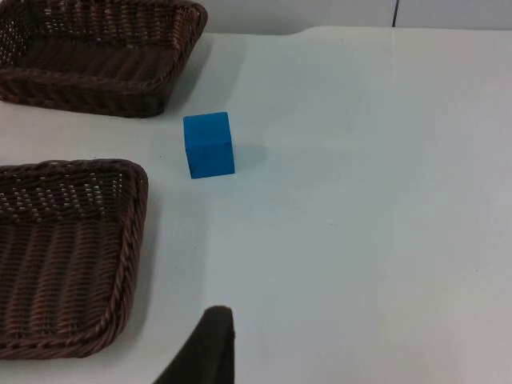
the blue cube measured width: 5 cm
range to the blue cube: 50 cm
